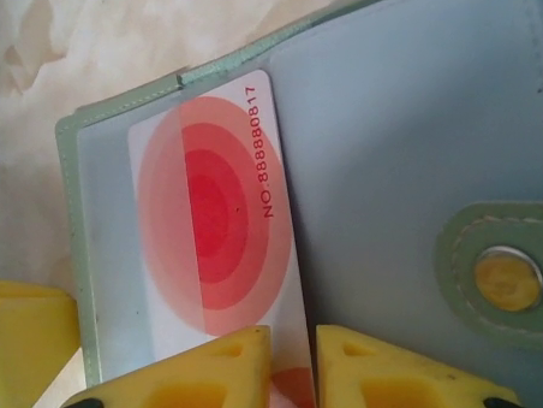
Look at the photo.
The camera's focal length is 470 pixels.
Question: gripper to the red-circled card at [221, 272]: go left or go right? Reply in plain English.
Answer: For alignment with the red-circled card at [221, 272], the direction of travel is left.

